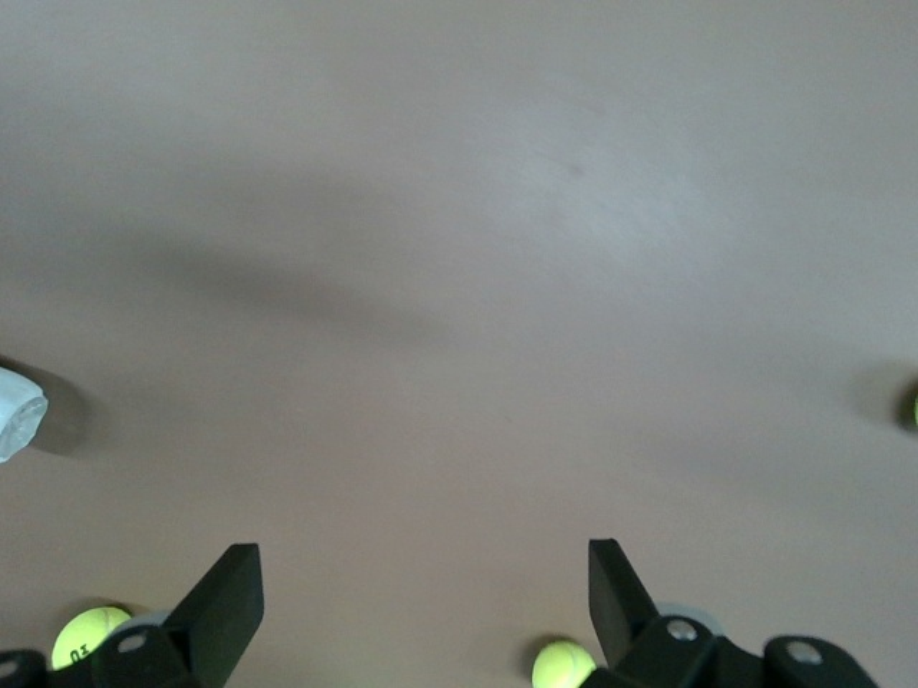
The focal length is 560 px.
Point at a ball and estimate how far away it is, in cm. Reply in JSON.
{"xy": [562, 665], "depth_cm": 55.4}
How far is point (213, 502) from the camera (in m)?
0.525
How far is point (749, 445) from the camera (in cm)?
53.9
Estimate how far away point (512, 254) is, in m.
0.475
